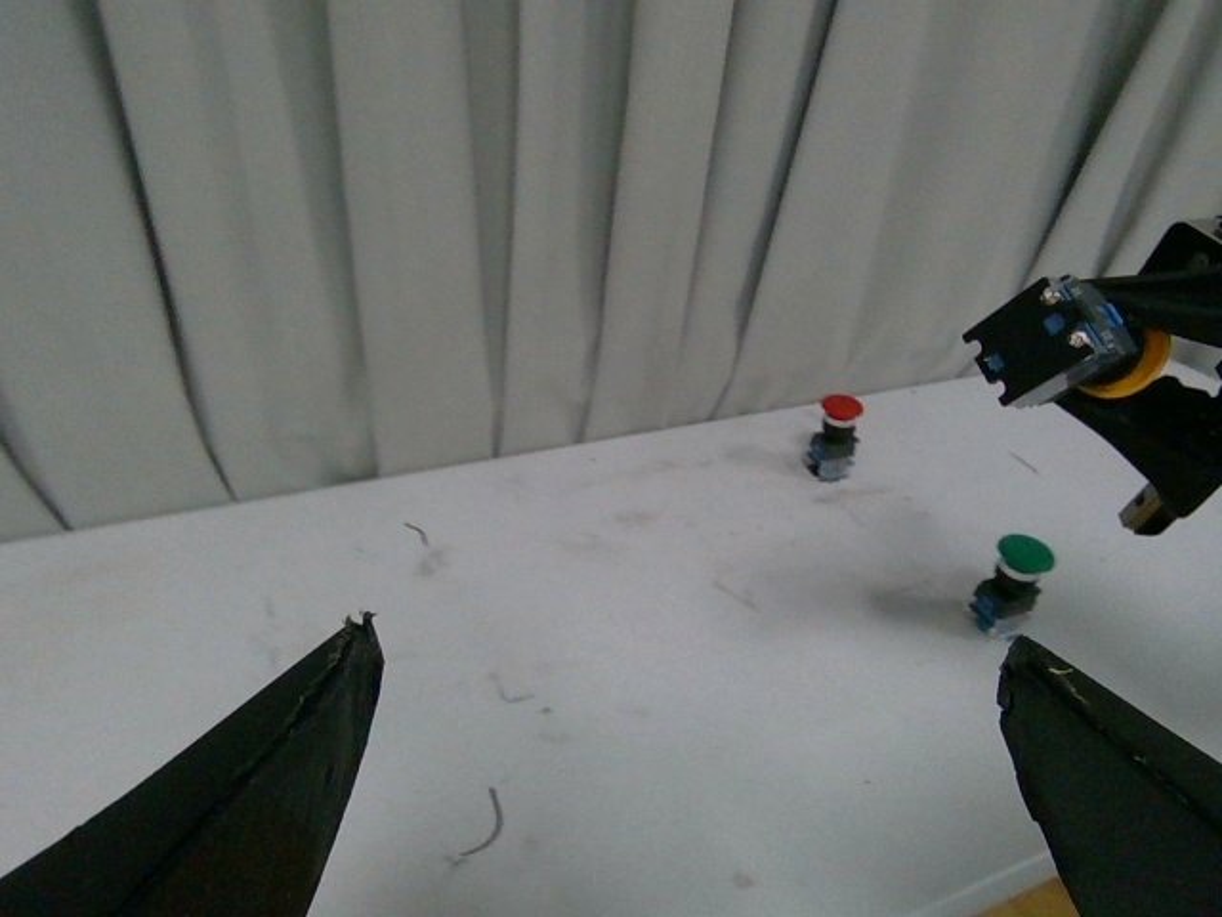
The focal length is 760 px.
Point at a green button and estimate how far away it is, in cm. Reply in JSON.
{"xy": [1024, 553], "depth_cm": 52.7}
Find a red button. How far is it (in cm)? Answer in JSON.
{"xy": [842, 409], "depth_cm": 68.3}
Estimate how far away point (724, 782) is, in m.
0.455
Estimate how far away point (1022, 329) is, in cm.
25.1
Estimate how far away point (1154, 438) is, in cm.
31.2
